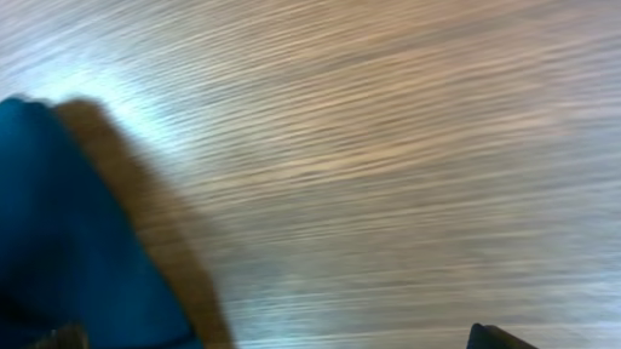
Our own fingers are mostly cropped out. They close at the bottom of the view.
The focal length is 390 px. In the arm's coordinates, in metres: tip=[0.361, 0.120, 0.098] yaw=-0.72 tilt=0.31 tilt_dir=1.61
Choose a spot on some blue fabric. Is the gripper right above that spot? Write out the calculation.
Blue fabric: at (28, 263)
Where the gripper would land: (334, 223)
Offset right in the picture: about -0.160 m
Offset up in the picture: about -0.024 m
Picture right, in the arm's axes = (cos(yaw), sin(yaw)) = (cos(-0.72), sin(-0.72)) = (0.752, -0.659)
Picture up, in the arm's axes = (-sin(yaw), cos(yaw)) = (0.659, 0.752)
Move = offset right * picture right + offset up * picture up = -0.160 * (0.752, -0.659) + (-0.024) * (0.659, 0.752) = (-0.136, 0.087) m
Target = tip + move = (0.361, 0.120) + (-0.136, 0.087) = (0.225, 0.207) m
Length of the move = sqrt((-0.136)^2 + 0.087^2) = 0.161 m
Lined up (within 0.02 m)? 0.161 >= 0.02, so no
